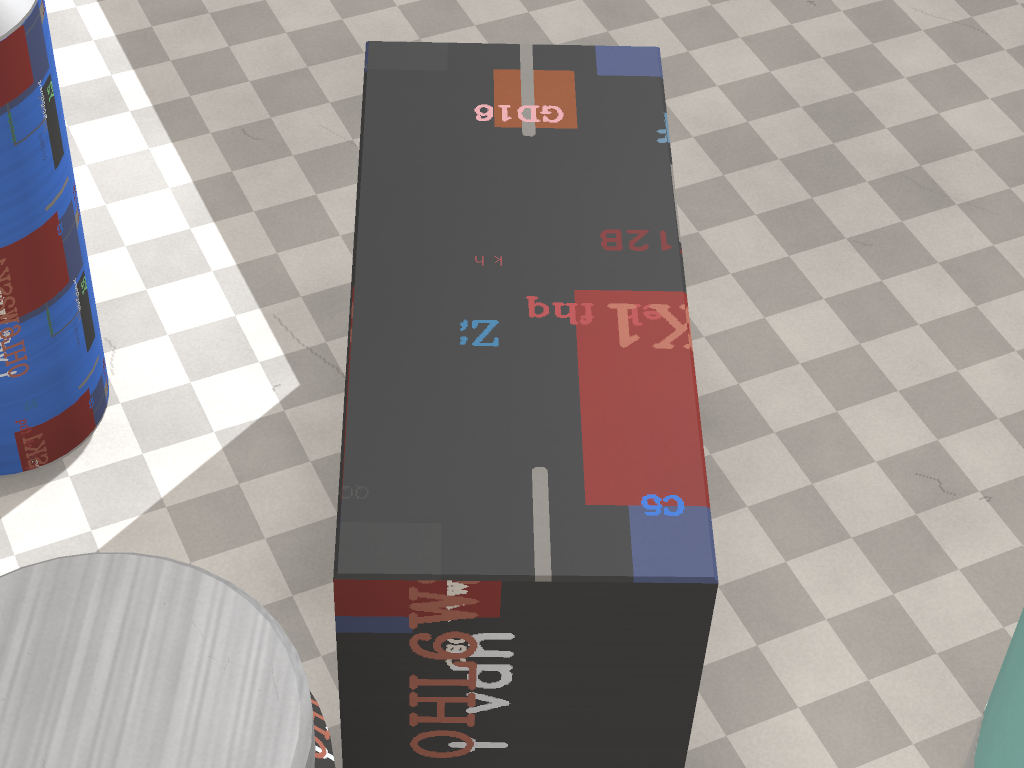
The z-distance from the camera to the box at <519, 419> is 374 millimetres.
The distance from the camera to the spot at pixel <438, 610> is 354 millimetres.
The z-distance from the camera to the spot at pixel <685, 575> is 350 millimetres.
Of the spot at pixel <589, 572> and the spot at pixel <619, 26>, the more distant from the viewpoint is the spot at pixel <619, 26>.
